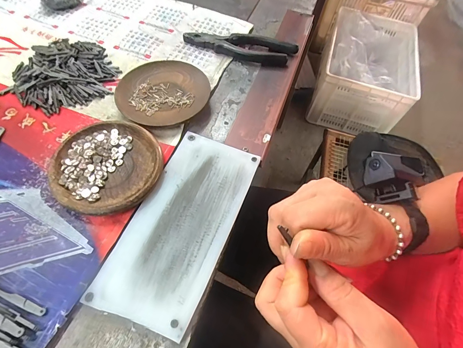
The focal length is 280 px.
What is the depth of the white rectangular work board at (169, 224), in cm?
27.7
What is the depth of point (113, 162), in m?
0.29
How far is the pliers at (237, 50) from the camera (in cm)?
41.8
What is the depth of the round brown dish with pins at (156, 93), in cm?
35.9
